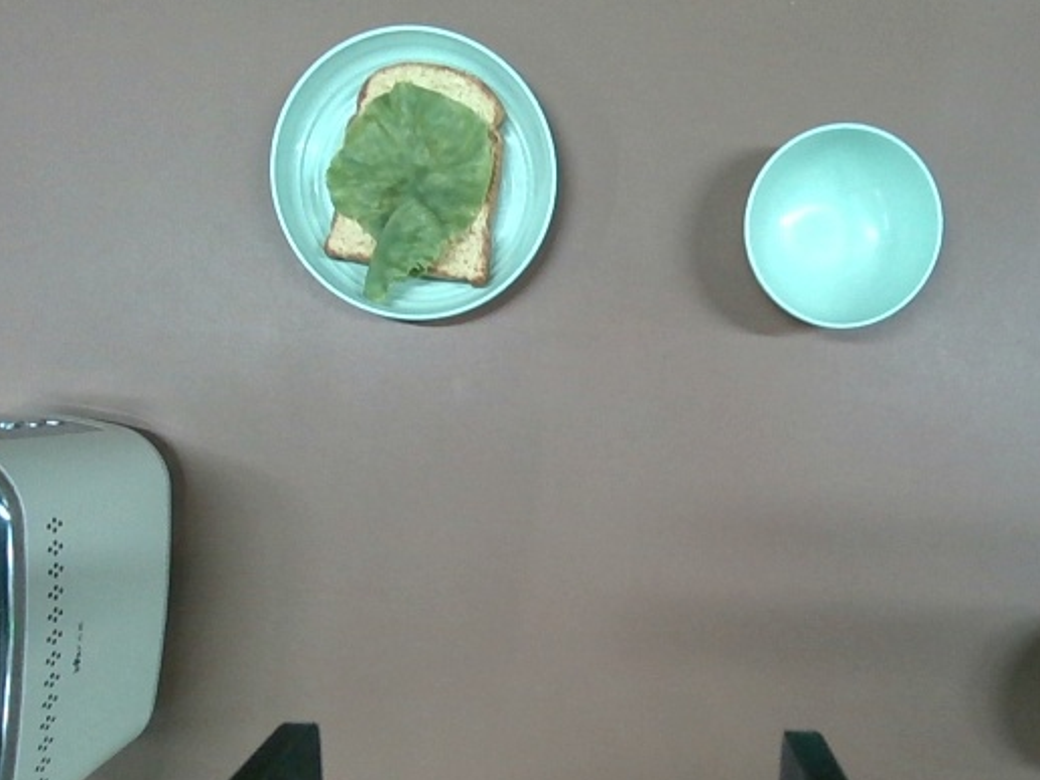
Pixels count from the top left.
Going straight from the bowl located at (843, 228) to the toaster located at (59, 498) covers 539 millimetres.
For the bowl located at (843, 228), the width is 133 millimetres.
